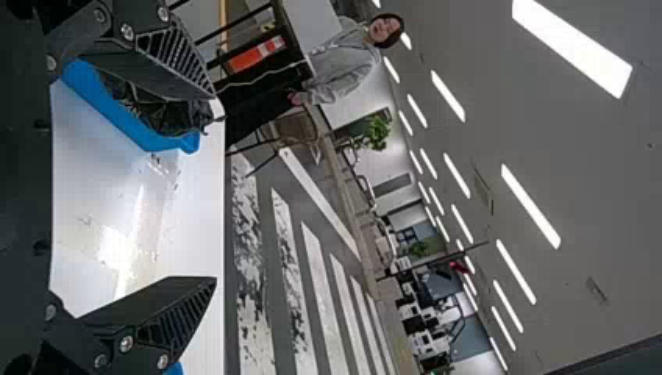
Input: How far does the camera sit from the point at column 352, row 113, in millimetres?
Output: 9466
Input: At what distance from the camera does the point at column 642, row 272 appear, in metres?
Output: 2.767
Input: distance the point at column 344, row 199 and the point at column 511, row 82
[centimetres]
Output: 464.5
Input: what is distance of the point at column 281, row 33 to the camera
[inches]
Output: 71.7
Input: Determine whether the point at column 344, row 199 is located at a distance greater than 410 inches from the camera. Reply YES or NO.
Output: NO
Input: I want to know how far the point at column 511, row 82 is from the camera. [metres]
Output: 3.656
